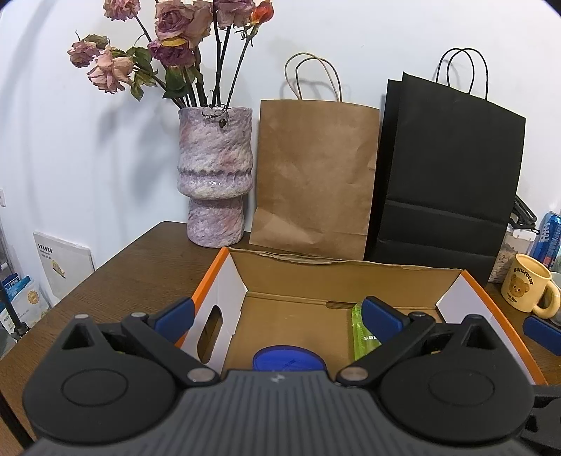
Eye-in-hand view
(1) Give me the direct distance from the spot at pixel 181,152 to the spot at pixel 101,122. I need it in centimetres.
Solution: 35.6 centimetres.
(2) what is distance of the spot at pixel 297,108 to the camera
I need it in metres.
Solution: 0.404 metres.
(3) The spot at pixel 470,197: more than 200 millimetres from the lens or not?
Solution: Yes.
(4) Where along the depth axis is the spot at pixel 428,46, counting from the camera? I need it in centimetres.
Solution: 34.1 centimetres.
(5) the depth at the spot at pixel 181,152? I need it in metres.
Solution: 0.397 metres.
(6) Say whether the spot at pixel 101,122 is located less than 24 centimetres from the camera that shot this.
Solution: No.
